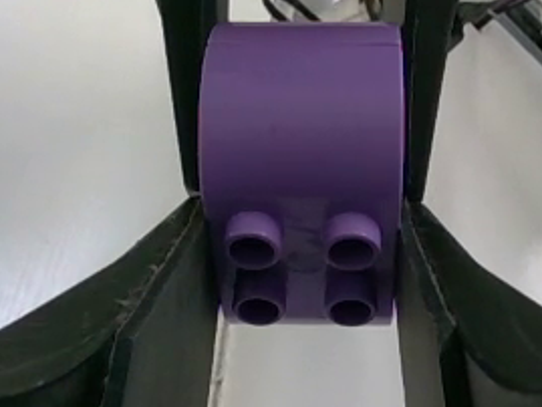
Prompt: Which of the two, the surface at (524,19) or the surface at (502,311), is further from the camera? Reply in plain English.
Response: Of the two, the surface at (524,19) and the surface at (502,311), the farther is the surface at (524,19).

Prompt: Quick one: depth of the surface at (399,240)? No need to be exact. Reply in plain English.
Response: The distance between the camera and the surface at (399,240) comes out to 0.13 m.

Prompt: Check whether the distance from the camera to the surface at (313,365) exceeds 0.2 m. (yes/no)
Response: Yes.

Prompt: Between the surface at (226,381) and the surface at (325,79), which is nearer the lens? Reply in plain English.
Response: The surface at (325,79) and the surface at (226,381) differ in depth, and the closer of them is the surface at (325,79).

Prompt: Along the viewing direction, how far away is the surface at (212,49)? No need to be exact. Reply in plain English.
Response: The depth at the surface at (212,49) is 0.13 m.

